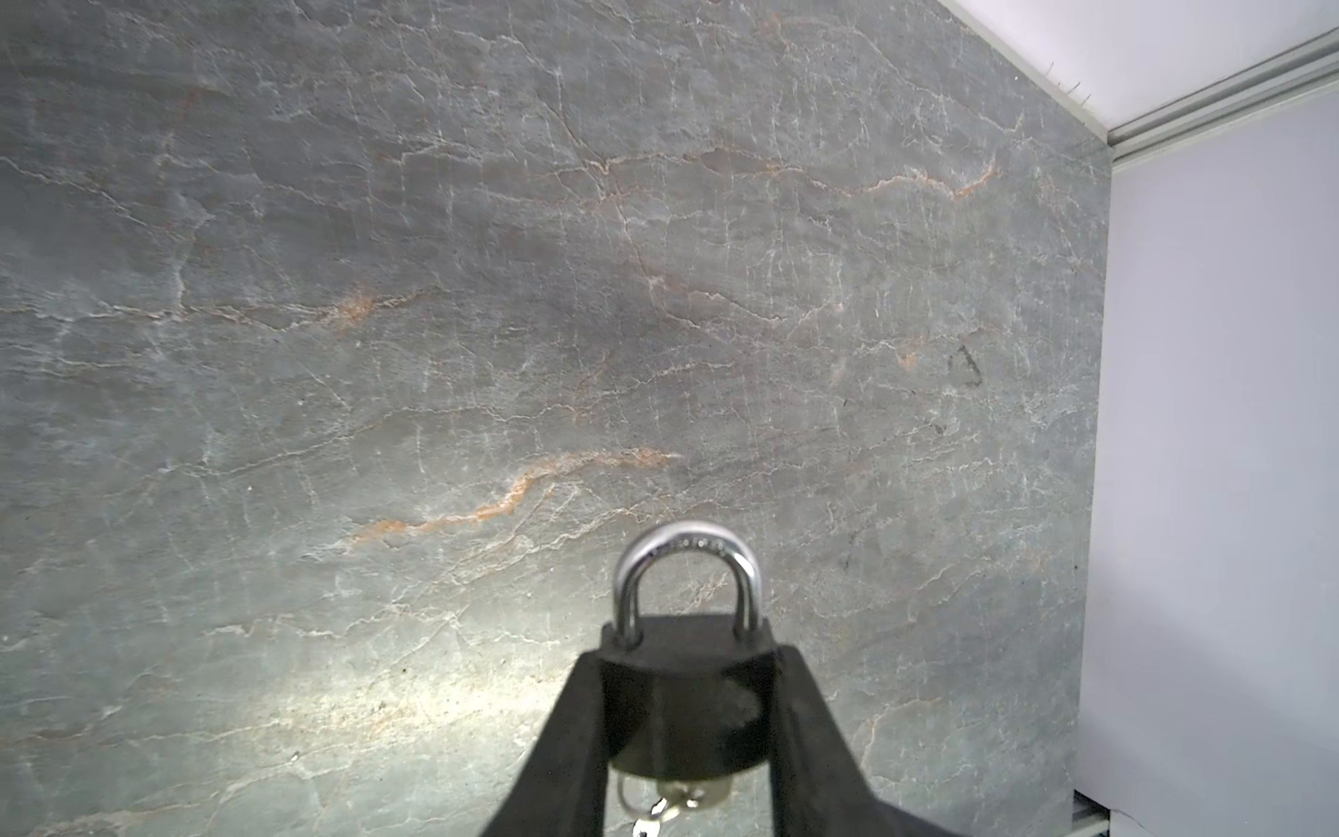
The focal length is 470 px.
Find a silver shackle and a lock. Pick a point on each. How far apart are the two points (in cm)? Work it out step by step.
Silver shackle: pixel (681, 536), depth ≈ 7.9 cm
Lock: pixel (690, 667), depth ≈ 8.0 cm
Gap in the image plane ≈ 2.1 cm
Depth gap = 8.0 − 7.9 = 0.1 cm
Distance = √(gap in the image plane² + depth gap²) = √(2.1² + 0.1²) = 2.1 cm
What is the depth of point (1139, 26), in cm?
45.4
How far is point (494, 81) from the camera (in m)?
0.254
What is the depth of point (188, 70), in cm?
20.1
